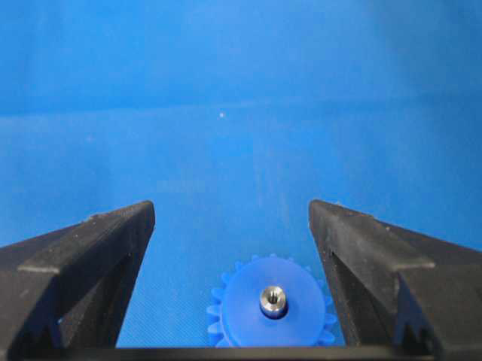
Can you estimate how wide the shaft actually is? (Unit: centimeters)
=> About 1.2 cm
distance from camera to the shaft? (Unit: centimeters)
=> About 22.2 cm
